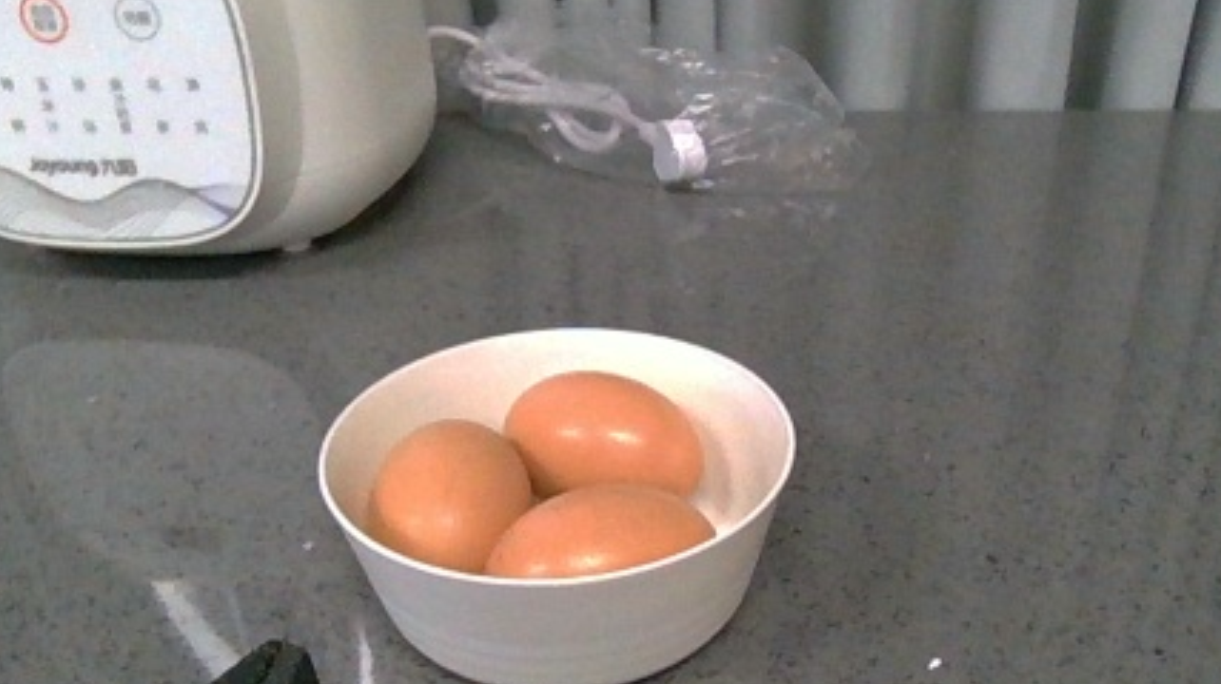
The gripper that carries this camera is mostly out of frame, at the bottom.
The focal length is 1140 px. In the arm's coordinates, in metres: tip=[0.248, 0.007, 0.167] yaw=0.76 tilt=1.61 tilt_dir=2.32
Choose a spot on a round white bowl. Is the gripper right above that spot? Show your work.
Round white bowl: at (557, 614)
Spot straight below the gripper: below the picture
Error right in the picture ≈ -0.033 m
Error up in the picture ≈ 0.116 m
Picture right, in the arm's axes = (cos(yaw), sin(yaw)) = (cos(0.76), sin(0.76)) = (0.725, 0.689)
Picture up, in the arm's axes = (-sin(yaw), cos(yaw)) = (-0.689, 0.725)
Move = error right × picture right + error up × picture up = -0.033 × (0.725, 0.689) + 0.116 × (-0.689, 0.725) = (-0.104, 0.061) m
Goal = tip + move = (0.248, 0.007) + (-0.104, 0.061) = (0.144, 0.068) m
Length of the move = √((-0.104)² + 0.061²) = 0.121 m
Lined up (within 0.02 m)? 0.121 ≥ 0.02, so no
